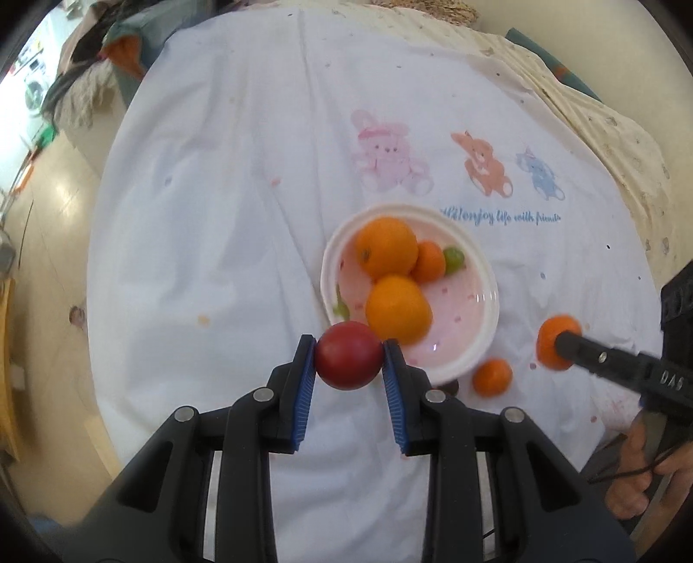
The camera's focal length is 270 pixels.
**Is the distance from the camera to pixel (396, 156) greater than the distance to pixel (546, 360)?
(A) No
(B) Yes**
B

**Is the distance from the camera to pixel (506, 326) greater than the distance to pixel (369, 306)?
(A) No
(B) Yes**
B

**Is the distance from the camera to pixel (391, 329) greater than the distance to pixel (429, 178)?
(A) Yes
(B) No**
B

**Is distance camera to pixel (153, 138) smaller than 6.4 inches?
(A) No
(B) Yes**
A

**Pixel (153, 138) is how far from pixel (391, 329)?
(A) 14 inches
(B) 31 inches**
A

